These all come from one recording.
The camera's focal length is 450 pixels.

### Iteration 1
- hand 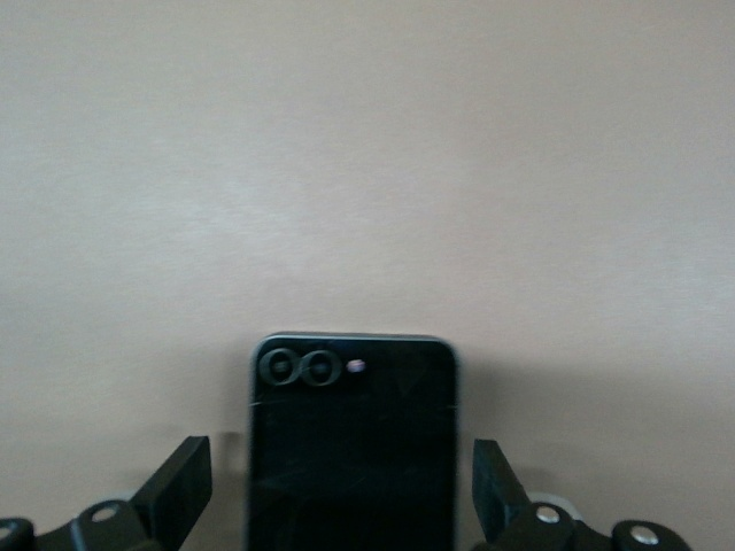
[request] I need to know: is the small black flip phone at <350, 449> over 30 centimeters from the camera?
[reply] no

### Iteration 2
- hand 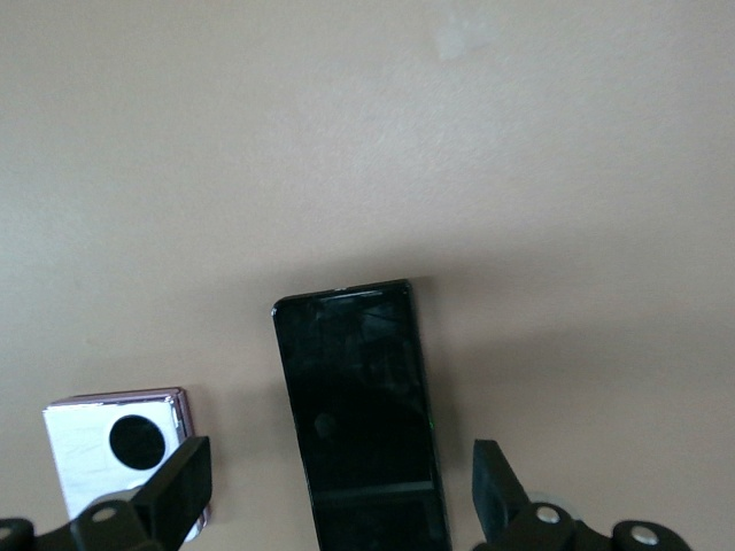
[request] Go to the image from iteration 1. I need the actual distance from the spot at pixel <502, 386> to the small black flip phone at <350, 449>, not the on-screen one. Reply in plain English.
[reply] Somewhere around 6.1 centimeters.

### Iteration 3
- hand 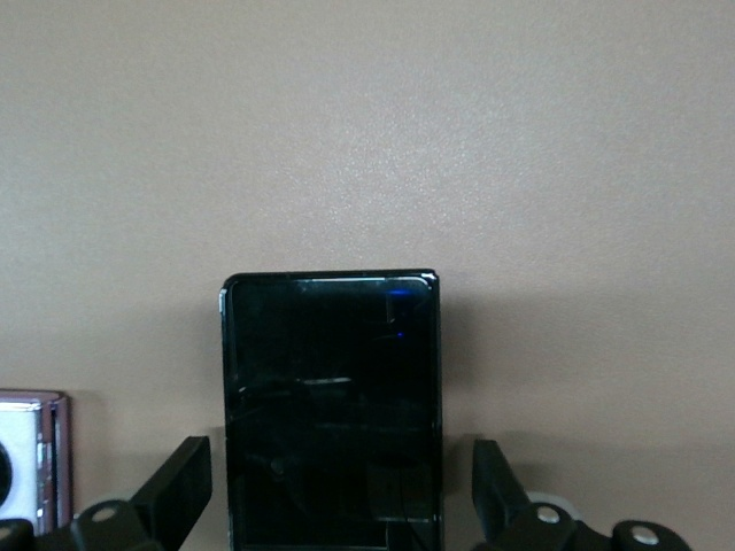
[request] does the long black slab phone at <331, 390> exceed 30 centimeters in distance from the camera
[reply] no
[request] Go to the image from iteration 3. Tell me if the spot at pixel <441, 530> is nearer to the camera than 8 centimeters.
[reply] no
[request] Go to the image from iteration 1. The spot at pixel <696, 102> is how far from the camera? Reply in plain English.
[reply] Roughly 17.5 centimeters from the viewpoint.
